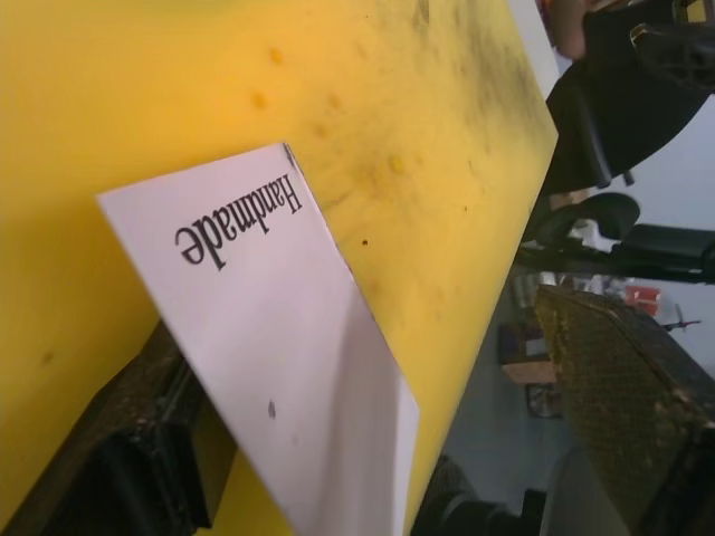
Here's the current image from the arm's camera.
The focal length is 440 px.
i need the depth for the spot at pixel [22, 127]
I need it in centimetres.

7.5 cm

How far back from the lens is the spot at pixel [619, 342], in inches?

2.8 in

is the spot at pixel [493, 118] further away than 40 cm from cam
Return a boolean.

false

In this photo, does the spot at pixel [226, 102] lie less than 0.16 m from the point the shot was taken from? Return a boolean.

true

